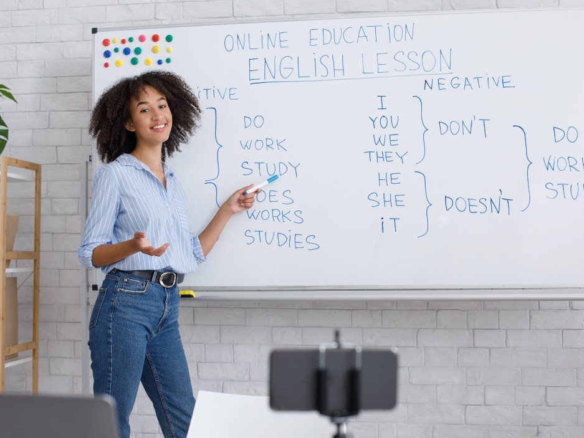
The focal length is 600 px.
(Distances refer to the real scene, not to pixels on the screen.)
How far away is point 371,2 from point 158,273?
136 centimetres

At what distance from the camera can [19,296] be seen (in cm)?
245

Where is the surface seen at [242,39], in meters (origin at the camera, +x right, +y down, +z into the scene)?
(-0.18, -0.64, 2.11)

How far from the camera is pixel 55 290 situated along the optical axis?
243 cm

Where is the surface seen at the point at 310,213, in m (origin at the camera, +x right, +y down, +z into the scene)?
(0.06, -0.02, 2.08)

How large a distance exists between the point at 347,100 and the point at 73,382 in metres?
1.57

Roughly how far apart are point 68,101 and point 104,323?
118cm

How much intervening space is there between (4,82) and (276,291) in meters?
1.47

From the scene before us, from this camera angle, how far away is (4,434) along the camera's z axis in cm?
59

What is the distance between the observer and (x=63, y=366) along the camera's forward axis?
7.98 ft

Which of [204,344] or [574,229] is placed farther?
[204,344]

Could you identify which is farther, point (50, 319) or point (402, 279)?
point (50, 319)

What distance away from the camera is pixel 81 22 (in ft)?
8.00

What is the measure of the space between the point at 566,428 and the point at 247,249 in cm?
137

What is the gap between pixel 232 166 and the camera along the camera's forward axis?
2.11 m

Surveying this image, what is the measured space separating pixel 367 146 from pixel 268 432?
1.18 meters

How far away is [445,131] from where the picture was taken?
205cm

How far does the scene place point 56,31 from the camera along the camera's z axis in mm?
2453

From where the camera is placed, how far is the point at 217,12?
2378mm

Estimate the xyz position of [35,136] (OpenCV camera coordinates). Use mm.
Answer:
(-1063, -341, 2454)

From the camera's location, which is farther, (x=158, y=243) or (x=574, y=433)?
(x=574, y=433)
